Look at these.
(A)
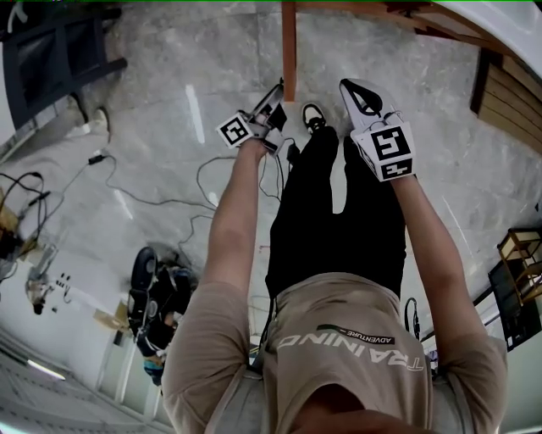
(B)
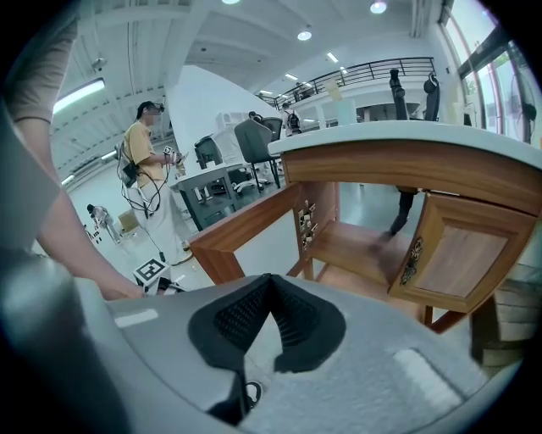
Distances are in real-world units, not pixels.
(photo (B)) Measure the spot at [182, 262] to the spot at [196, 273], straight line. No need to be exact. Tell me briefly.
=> That's roughly 30 cm.
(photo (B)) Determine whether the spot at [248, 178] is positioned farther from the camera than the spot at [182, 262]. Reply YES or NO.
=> YES
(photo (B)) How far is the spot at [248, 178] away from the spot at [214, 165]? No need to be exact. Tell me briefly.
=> Somewhere around 87 cm.
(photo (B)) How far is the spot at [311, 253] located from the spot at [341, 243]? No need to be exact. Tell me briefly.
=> Roughly 11 cm.
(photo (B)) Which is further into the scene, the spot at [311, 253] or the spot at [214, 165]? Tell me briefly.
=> The spot at [214, 165] is further.
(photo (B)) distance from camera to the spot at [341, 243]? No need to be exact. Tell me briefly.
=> Close to 39 cm.
